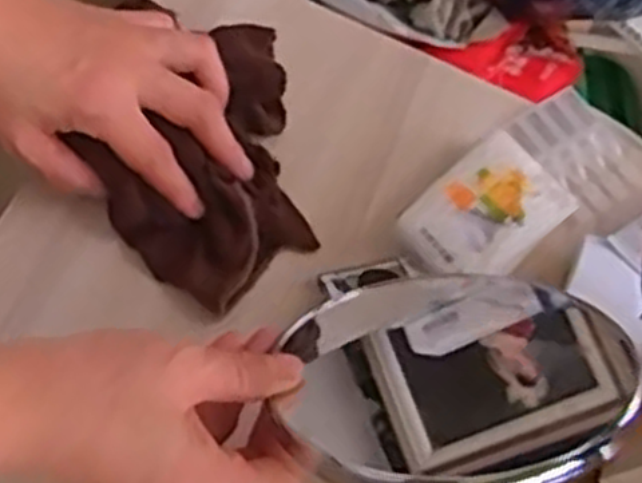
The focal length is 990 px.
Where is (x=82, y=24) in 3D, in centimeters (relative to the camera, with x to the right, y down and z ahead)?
(-10.8, -9.8, 43.9)

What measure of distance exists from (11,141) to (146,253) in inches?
3.45

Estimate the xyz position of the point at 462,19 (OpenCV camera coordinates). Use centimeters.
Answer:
(9.9, -15.7, 70.1)

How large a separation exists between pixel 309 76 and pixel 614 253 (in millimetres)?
179

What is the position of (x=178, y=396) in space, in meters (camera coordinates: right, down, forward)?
(-0.052, 0.057, 0.364)

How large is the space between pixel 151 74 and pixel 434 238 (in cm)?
15.8

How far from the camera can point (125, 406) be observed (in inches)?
13.67

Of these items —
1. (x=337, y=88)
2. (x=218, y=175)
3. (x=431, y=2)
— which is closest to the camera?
(x=218, y=175)

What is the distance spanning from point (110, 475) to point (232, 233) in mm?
160

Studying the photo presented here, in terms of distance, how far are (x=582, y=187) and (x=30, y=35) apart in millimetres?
292

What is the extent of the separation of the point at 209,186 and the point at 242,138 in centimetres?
3.5

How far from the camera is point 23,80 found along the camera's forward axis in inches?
16.52

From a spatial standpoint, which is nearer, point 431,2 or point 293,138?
point 293,138

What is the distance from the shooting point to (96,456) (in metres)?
0.344

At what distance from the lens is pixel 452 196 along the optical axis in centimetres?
49.4

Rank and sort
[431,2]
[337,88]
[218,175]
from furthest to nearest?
[431,2]
[337,88]
[218,175]

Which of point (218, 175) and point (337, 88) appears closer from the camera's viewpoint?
point (218, 175)

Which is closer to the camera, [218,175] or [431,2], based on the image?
[218,175]

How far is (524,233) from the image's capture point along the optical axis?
0.493m

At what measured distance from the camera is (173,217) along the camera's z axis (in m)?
0.480

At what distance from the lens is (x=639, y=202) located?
1.758 ft

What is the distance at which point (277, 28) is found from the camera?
1.765 ft

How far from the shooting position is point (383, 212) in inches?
20.28
